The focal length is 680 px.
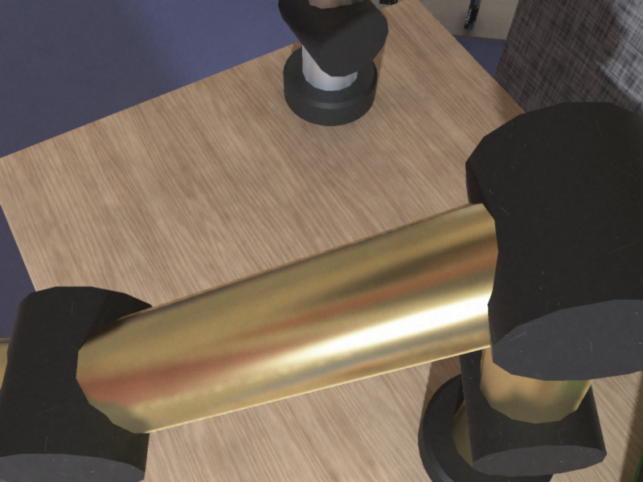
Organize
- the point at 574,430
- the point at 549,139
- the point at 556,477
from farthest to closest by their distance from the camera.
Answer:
the point at 556,477 → the point at 574,430 → the point at 549,139

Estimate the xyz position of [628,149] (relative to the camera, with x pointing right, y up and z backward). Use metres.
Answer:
(0.118, 0.035, -0.262)

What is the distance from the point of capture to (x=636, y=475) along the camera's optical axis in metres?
0.545

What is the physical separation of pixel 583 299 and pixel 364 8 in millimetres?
455

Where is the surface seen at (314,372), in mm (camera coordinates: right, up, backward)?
(-3, -58, -301)

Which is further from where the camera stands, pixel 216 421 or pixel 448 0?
pixel 448 0

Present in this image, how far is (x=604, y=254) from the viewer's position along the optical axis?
0.236 m

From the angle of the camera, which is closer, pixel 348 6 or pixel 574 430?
pixel 574 430

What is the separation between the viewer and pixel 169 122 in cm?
73.0

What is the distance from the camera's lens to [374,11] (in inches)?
24.64

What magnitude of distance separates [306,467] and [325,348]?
28.8 cm

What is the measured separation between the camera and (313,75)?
0.701 meters

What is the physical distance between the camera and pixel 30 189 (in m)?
0.682

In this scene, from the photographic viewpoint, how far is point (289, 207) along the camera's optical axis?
0.676m

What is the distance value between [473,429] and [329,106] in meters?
0.386

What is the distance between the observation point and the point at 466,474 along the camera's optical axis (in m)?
0.513

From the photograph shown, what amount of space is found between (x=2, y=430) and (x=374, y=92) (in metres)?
0.516

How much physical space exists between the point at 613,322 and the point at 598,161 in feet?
0.198

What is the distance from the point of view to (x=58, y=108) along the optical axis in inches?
71.02

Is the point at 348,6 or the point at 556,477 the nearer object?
the point at 556,477

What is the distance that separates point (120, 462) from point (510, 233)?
0.216 m

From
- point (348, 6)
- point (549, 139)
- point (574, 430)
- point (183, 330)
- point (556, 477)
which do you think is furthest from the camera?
point (348, 6)

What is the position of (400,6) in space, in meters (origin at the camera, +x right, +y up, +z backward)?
(0.097, 0.287, -0.832)
